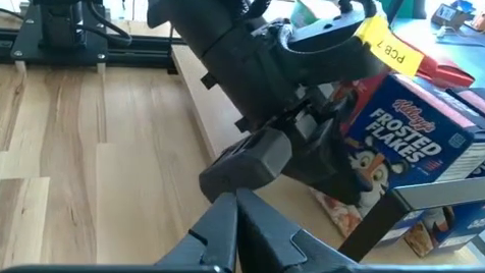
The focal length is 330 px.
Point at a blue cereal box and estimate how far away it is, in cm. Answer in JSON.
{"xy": [420, 140], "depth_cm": 21.2}
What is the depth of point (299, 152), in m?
0.224
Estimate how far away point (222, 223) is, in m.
0.077
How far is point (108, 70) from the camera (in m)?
0.490
